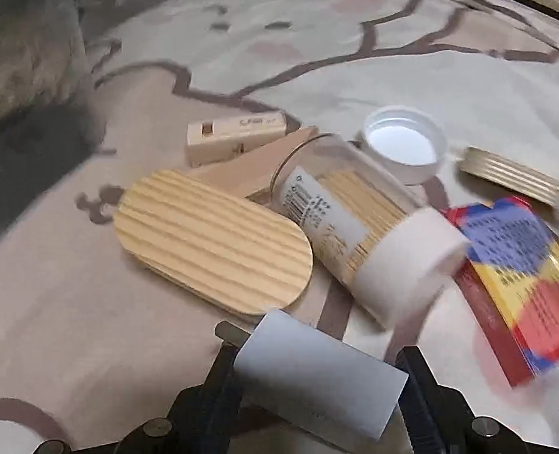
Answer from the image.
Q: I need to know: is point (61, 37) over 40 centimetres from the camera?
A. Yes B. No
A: B. No
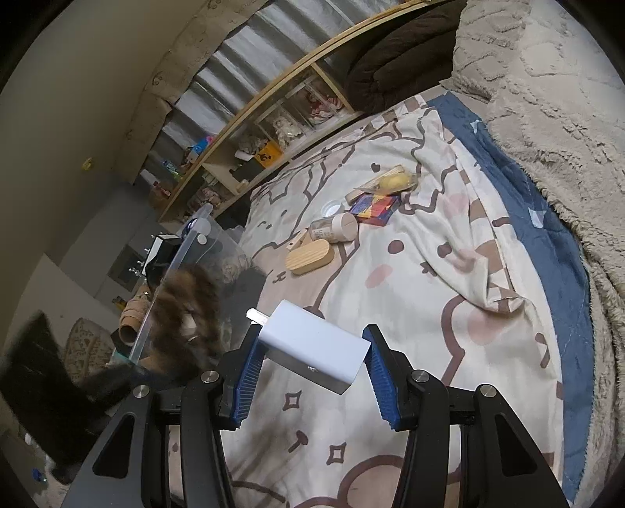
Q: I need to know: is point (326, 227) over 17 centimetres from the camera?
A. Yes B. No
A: A. Yes
